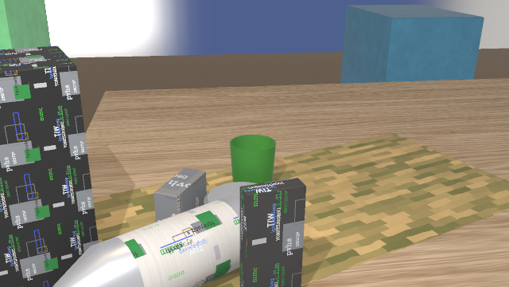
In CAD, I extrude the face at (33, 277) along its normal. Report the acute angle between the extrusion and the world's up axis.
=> ~90 deg
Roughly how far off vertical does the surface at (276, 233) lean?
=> ~0 deg
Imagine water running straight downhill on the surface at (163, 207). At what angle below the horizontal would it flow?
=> ~90 deg
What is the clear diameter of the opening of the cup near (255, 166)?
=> ~0.056 m
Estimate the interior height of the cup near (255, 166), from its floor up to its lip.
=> ~0.060 m
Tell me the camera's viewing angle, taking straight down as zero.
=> ~69 deg
